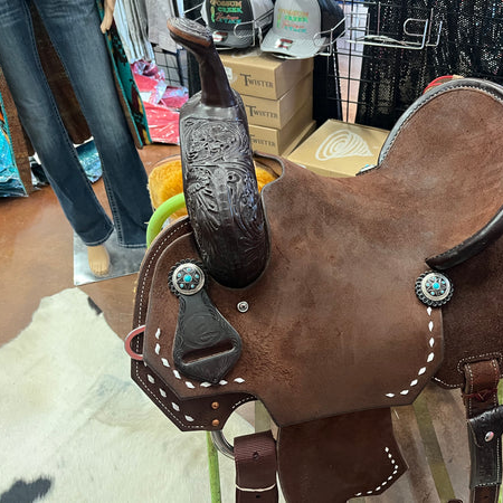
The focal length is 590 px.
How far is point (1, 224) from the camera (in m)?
1.73
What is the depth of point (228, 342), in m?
0.72
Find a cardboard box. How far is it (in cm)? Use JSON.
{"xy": [340, 149], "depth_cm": 175.5}
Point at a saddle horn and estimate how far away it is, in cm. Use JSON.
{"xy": [219, 168], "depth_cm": 69.4}
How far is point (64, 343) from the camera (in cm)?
138.2
